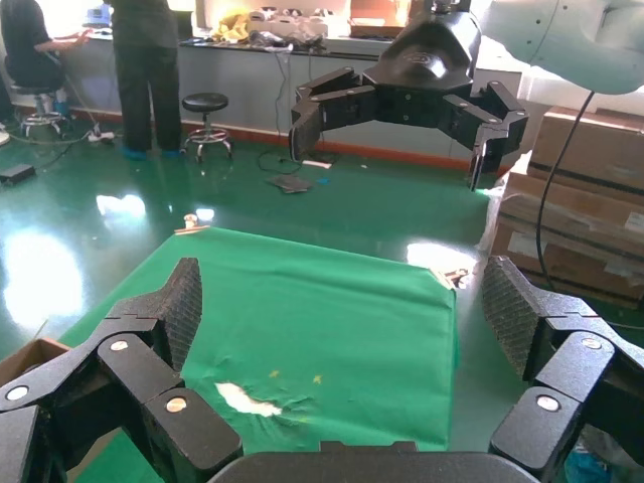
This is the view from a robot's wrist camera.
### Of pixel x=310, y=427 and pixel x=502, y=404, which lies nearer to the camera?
Pixel x=310, y=427

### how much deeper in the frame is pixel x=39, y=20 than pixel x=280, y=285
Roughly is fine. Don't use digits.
Two hundred thirty-five centimetres

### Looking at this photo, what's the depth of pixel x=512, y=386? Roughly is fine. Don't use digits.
One hundred fifty-seven centimetres

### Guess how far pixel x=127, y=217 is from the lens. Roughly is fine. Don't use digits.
Two hundred thirty-nine centimetres

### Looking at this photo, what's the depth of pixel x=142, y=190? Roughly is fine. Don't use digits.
Two hundred sixty-seven centimetres

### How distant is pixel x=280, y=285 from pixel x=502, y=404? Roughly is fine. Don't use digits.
One hundred eleven centimetres

